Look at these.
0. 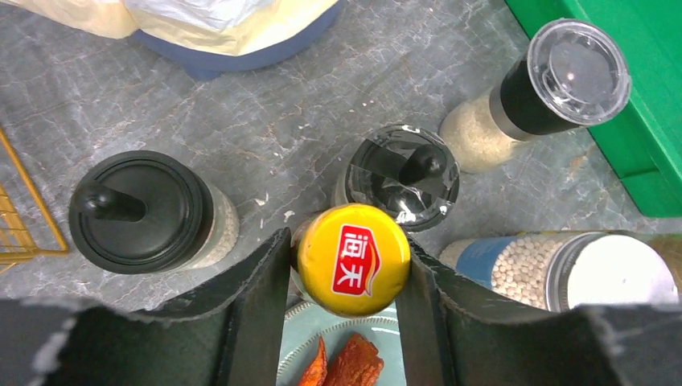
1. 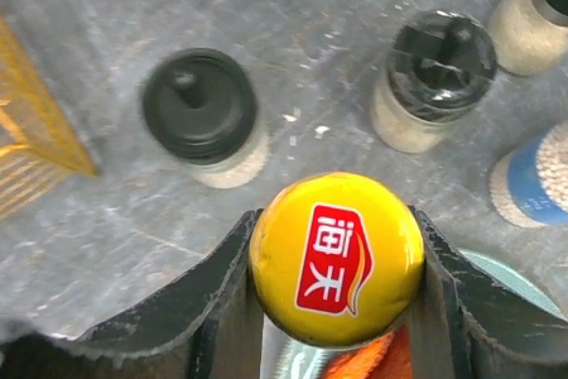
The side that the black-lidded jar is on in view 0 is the left.
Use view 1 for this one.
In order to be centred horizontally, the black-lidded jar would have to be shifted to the left.
